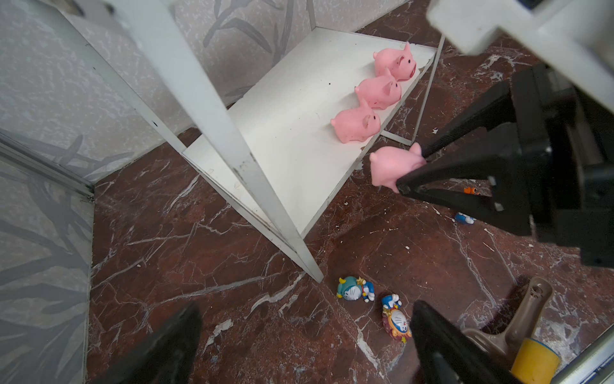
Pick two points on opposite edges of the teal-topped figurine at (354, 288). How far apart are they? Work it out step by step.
Real size ≈ 4.9 cm
Opposite edges: (337, 286), (373, 291)
Apparent size = sqrt((373 - 337)^2 + (291 - 286)^2) = 36 px
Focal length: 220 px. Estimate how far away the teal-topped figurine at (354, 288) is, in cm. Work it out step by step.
Distance = focal length * real size / apparent size = 220 * 4.9 / 36 = 29.9 cm
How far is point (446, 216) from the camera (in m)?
0.333
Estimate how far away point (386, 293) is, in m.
0.301
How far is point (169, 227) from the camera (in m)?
0.435
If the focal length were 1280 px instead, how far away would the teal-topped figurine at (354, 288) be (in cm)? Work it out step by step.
Distance = focal length * real size / apparent size = 1280 * 4.9 / 36 = 174.2 cm
